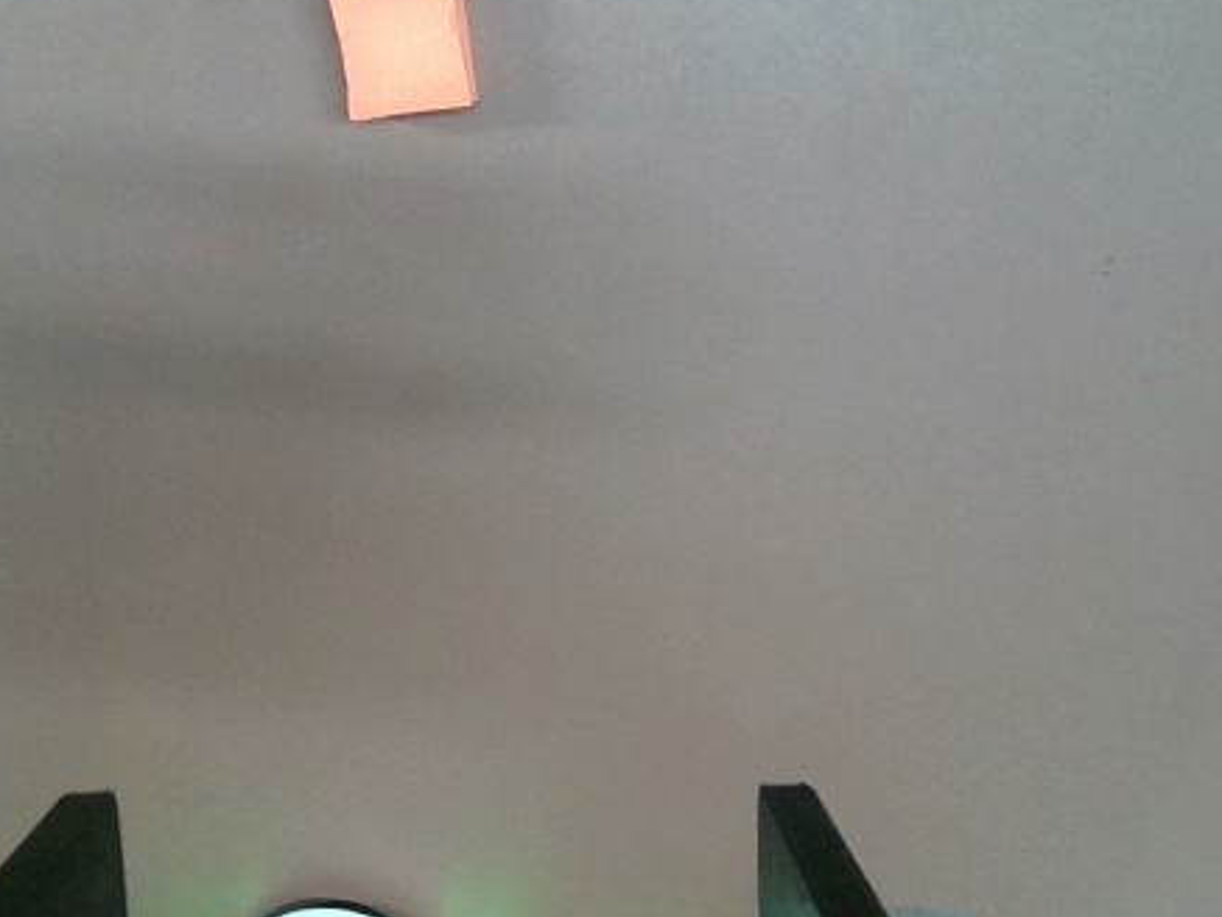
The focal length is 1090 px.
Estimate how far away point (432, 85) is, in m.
0.529
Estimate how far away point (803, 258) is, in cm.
58.1
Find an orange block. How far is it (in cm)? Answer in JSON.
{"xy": [404, 26], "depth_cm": 52.1}
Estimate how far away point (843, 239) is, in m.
0.577
